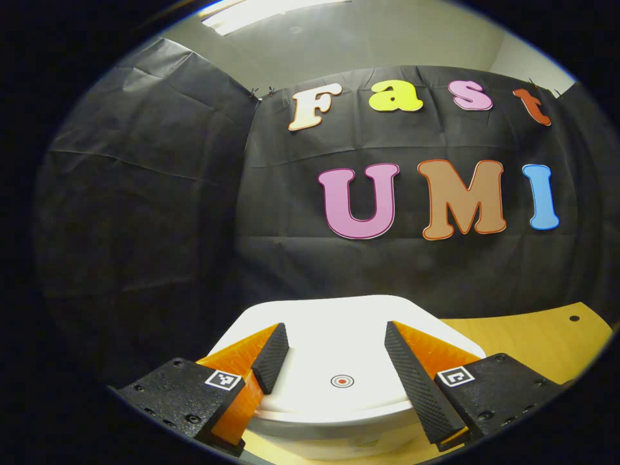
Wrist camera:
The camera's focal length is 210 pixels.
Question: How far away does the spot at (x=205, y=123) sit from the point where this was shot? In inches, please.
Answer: 25.9 inches

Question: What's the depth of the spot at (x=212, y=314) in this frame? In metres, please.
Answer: 0.700 metres

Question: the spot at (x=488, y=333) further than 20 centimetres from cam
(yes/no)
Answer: yes

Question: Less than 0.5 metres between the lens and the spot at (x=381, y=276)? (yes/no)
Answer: no

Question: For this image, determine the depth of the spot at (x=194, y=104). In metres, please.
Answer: 0.568 metres

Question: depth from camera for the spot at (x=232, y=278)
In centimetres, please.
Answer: 85.8 centimetres

